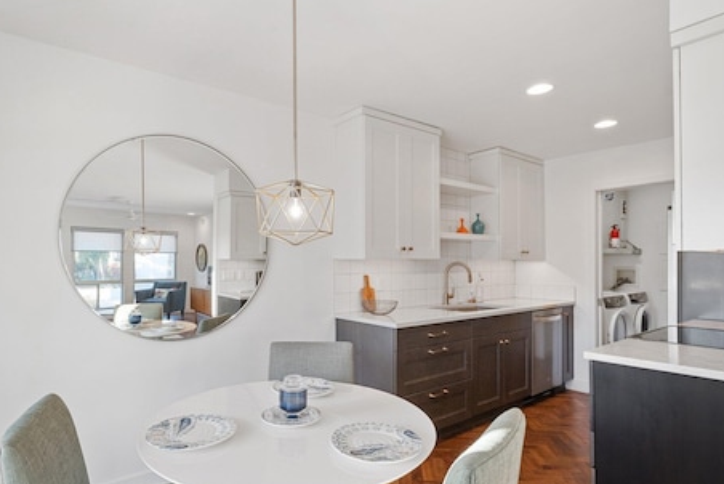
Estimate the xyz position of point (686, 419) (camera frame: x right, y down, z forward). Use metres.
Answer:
(1.15, 0.63, 1.60)

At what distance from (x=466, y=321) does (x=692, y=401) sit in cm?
180

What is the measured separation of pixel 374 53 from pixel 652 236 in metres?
4.49

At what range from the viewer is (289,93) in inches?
112

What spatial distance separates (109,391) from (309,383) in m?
1.18

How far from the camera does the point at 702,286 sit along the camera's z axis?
3.06 metres

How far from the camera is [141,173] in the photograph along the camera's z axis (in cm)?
241

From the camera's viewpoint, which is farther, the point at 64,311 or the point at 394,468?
the point at 64,311

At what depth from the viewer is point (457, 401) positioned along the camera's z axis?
3250 millimetres

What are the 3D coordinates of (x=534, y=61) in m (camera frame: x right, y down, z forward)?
(0.90, -0.94, 2.49)

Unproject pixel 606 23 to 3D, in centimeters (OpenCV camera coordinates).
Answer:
(108, -96, 212)

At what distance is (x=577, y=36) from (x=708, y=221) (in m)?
1.09

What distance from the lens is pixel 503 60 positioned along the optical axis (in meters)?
2.46

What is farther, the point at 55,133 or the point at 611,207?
the point at 611,207

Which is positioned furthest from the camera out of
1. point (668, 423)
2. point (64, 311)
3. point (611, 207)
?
point (611, 207)

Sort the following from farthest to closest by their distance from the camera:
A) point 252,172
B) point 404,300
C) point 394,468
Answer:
1. point 404,300
2. point 252,172
3. point 394,468

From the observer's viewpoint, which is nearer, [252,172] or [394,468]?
[394,468]

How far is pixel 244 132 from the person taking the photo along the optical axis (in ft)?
9.32

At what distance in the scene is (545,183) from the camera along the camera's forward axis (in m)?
4.72

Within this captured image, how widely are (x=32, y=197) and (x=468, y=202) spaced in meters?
3.52

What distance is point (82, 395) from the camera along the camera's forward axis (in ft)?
7.06

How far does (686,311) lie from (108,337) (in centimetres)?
363

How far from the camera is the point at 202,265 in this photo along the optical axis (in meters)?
2.60
